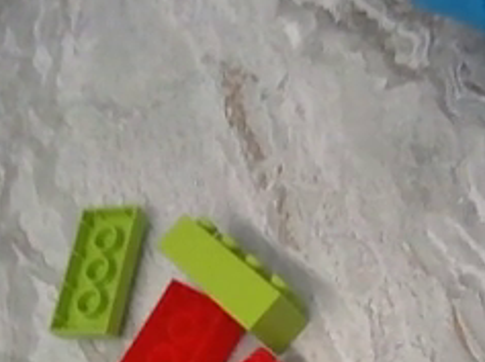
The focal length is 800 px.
Quick one: depth of the lime brick? Measure in inches. Leave out the unit.
12.5
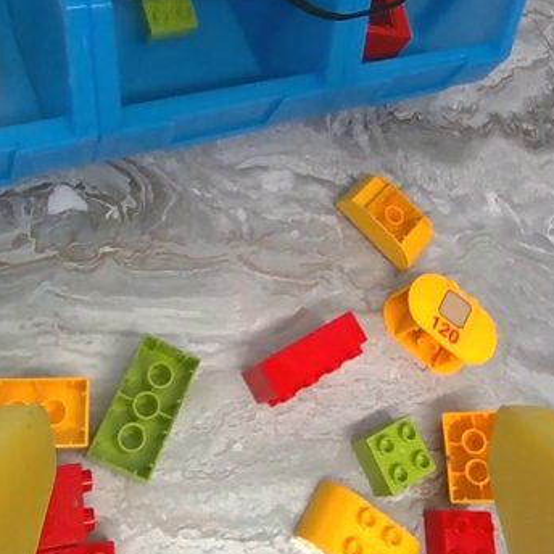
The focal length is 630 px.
Quick one: depth of the red brick at (303,358)? Measure in inches. Leave out the unit.
13.1
